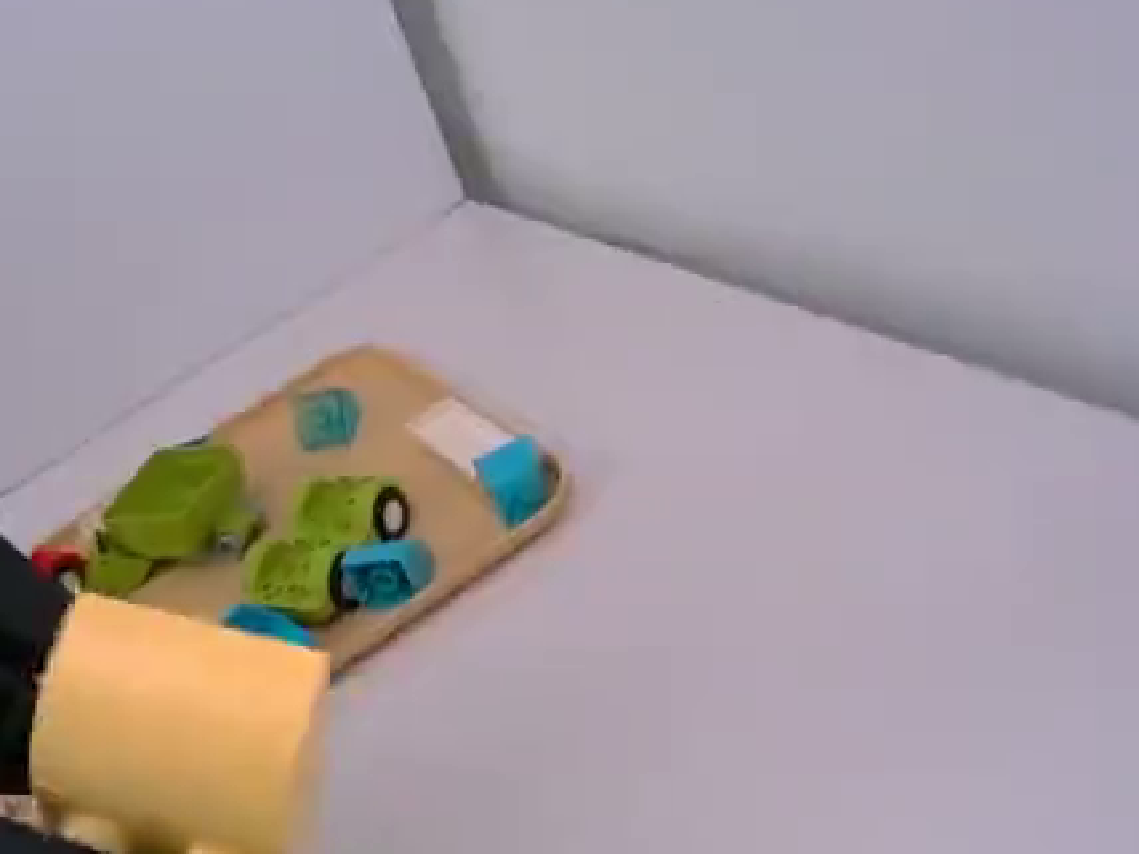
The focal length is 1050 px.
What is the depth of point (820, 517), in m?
0.446
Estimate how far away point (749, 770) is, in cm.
37.0
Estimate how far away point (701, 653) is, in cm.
41.7
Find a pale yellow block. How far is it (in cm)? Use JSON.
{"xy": [182, 740], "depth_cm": 12.0}
